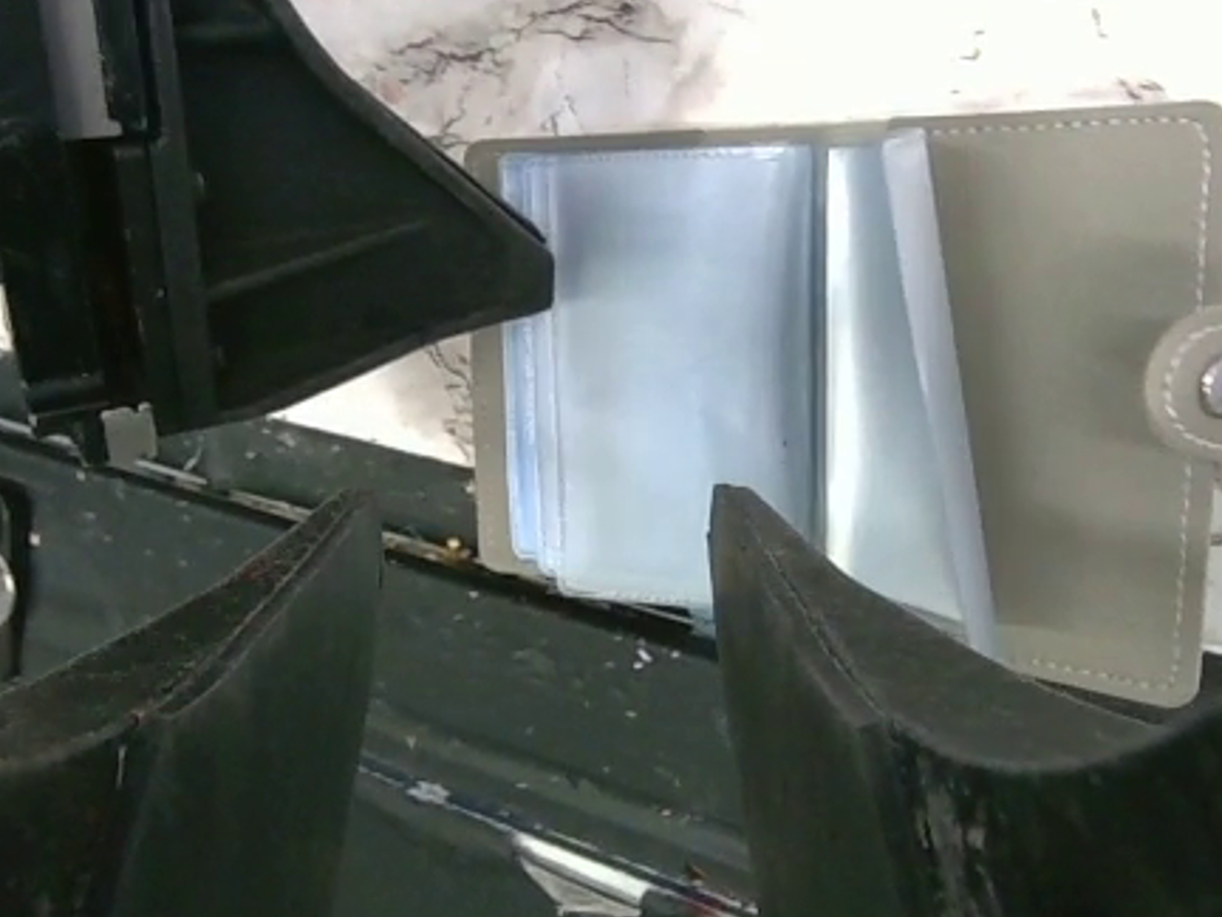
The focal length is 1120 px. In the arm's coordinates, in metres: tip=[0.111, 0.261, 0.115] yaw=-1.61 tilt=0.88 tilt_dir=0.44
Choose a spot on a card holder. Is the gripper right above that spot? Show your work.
Card holder: at (1104, 372)
Going straight down, the gripper lands at: (778, 417)
Error right in the picture ≈ 0.061 m
Error up in the picture ≈ 0.011 m
Picture right, in the arm's axes = (cos(yaw), sin(yaw)) = (cos(-1.61), sin(-1.61)) = (-0.039, -0.999)
Picture up, in the arm's axes = (-sin(yaw), cos(yaw)) = (0.999, -0.039)
Move = error right × picture right + error up × picture up = 0.061 × (-0.039, -0.999) + 0.011 × (0.999, -0.039) = (0.009, -0.061) m
Goal = tip + move = (0.111, 0.261) + (0.009, -0.061) = (0.120, 0.200) m
Length of the move = √(0.009² + (-0.061)²) = 0.062 m
Lined up (within 0.02 m)? 0.062 ≥ 0.02, so no
